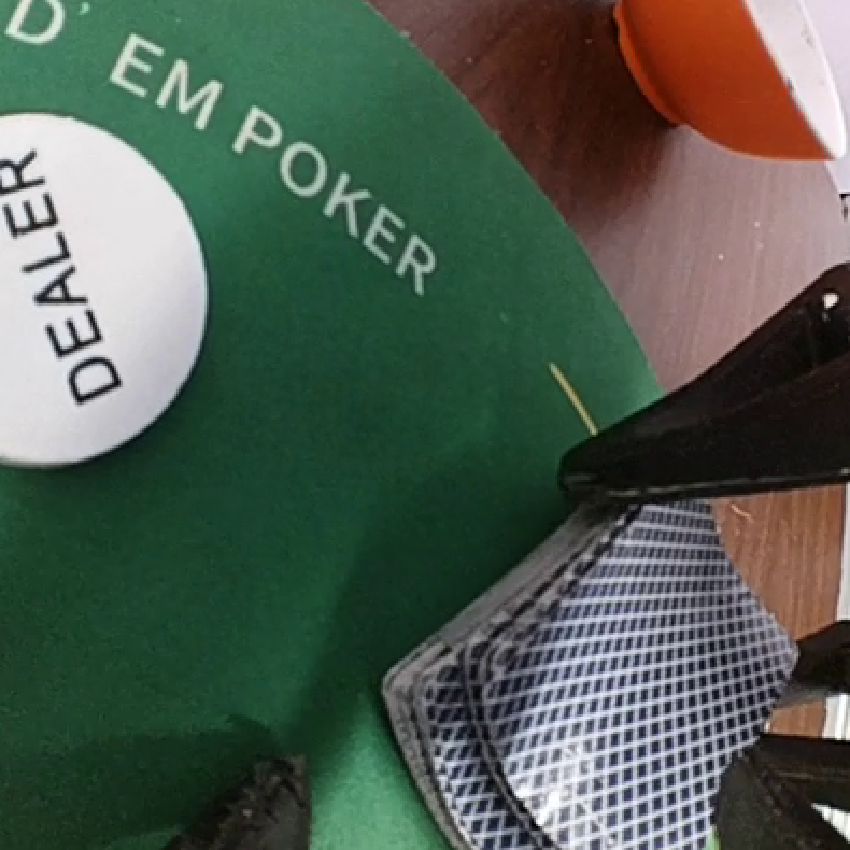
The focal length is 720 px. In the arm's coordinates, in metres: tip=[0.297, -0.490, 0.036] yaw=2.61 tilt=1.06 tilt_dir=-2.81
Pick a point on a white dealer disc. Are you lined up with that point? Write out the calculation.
White dealer disc: pixel (37, 274)
Where the gripper would land, going straight down: (419, 777)
Gap right in the image ≈ -0.067 m
Gap up in the image ≈ 0.063 m
Image right, in the arm's axes = (cos(yaw), sin(yaw)) = (cos(2.61), sin(2.61)) = (-0.862, 0.507)
Image up, in the arm's axes = (-sin(yaw), cos(yaw)) = (-0.507, -0.862)
Move = gap right × image right + gap up × image up = -0.067 × (-0.862, 0.507) + 0.063 × (-0.507, -0.862) = (0.026, -0.088) m
Goal = tip + move = (0.297, -0.490) + (0.026, -0.088) = (0.323, -0.578) m
Distance to move = √(0.026² + (-0.088)²) = 0.092 m
Lined up (within 0.02 m)? 0.092 ≥ 0.02, so no
